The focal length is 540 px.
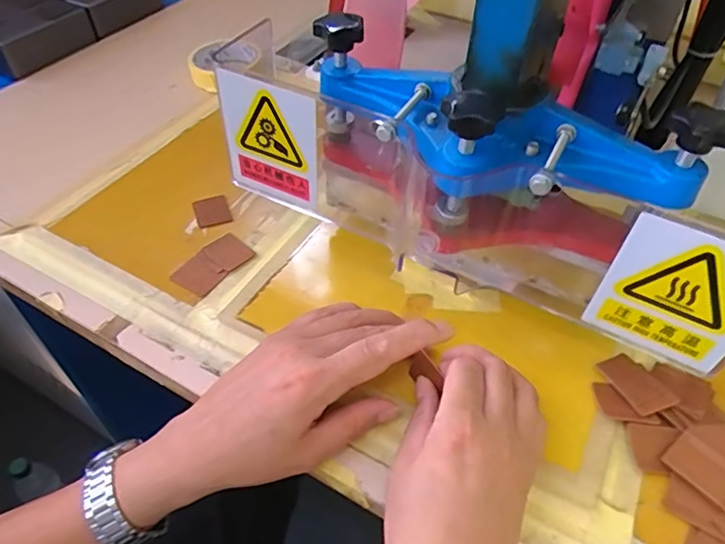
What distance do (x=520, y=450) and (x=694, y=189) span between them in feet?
0.623

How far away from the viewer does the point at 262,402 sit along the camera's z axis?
1.081ft

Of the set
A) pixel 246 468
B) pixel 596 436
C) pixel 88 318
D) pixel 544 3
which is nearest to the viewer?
pixel 544 3

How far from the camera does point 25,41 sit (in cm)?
66.3

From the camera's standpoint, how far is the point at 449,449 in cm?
30.2

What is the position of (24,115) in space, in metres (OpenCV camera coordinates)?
(-0.426, -0.197, 0.677)

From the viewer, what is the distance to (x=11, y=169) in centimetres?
73.6

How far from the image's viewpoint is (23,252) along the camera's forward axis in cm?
48.0

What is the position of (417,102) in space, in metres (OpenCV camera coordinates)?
(0.037, -0.114, 0.361)

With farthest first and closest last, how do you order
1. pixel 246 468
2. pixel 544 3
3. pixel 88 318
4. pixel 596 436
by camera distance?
pixel 88 318, pixel 596 436, pixel 246 468, pixel 544 3

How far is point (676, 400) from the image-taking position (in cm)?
38.2

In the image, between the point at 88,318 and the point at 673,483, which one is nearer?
the point at 673,483

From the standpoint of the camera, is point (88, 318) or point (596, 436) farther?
point (88, 318)

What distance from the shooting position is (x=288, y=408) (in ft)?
1.072

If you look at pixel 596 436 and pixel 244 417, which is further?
pixel 596 436

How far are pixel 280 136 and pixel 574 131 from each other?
198 mm

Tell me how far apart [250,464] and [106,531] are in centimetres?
10.5

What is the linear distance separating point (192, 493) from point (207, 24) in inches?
28.97

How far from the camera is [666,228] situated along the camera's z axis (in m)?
0.287

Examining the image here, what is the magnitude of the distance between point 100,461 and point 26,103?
1.693 ft

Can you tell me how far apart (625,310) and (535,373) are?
0.285ft

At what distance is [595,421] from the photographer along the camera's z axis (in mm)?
375

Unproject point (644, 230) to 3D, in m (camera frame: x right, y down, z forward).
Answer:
(0.154, -0.023, 0.294)
